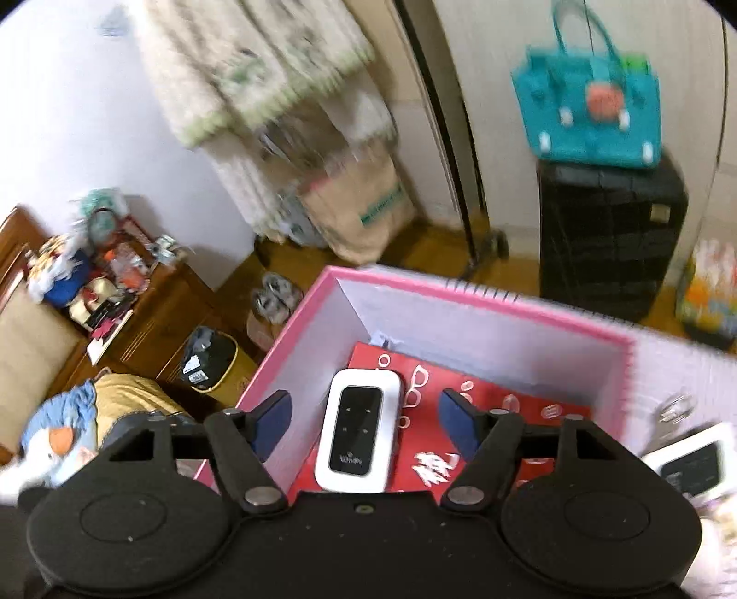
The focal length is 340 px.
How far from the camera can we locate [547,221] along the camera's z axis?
0.68 meters

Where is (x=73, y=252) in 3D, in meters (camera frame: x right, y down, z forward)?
(-0.940, -0.221, 0.798)

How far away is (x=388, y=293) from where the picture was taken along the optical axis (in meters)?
0.23

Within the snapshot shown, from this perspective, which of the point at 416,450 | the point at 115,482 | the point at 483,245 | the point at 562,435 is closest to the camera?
the point at 115,482

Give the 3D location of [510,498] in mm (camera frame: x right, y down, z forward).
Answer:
(27, 33, 53)

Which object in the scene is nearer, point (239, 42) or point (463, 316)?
point (463, 316)

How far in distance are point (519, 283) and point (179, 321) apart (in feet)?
3.70

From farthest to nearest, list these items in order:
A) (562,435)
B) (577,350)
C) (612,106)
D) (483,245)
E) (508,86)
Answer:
(483,245)
(508,86)
(612,106)
(577,350)
(562,435)

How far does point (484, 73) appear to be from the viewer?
2.119 ft

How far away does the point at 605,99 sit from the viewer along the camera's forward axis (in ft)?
1.30

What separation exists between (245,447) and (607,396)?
0.20 metres

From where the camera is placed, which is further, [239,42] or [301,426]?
[239,42]

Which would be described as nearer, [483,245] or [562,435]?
[562,435]

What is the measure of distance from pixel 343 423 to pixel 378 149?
3.217 ft

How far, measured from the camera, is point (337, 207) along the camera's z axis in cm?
100.8

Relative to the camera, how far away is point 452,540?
1.83 inches

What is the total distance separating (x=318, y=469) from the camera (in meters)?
0.25

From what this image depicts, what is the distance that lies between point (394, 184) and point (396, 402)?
0.97 metres

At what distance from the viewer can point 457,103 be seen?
977mm

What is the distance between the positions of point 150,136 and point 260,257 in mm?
791

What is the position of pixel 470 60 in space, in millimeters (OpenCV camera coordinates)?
(261, -641, 633)

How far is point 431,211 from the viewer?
1.32 metres

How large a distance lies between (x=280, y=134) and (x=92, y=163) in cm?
77.8
